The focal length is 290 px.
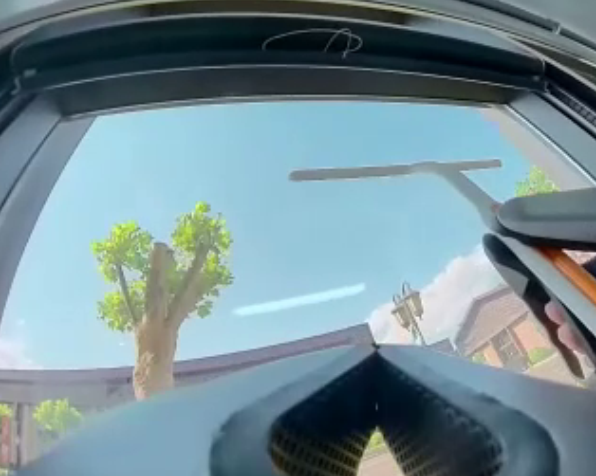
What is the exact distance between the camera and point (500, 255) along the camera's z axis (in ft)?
0.447

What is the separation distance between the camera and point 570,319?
0.337ft

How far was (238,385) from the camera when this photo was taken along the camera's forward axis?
8.3cm

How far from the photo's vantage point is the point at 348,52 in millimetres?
287

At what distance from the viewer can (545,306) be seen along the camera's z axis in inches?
4.81

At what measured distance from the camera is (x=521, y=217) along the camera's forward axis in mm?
118

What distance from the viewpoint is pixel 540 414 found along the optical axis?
0.159 ft

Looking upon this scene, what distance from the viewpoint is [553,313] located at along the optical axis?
0.381 ft

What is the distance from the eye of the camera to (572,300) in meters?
0.100

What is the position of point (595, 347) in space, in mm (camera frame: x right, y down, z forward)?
(140, 61, 91)
